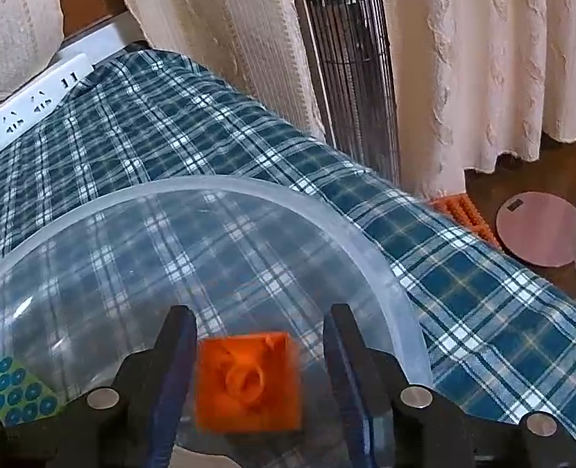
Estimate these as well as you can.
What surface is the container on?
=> A plaid cloth
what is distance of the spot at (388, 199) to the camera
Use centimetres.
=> approx. 20.7 centimetres
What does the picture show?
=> A gripper's dark fingers are around an orange block in a translucent container on a plaid cloth, with a green dotted object at the left edge and light curtain-like fabric behind.
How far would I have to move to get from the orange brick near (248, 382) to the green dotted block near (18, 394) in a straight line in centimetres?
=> approx. 10.9 centimetres
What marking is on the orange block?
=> A round, ring-like shape
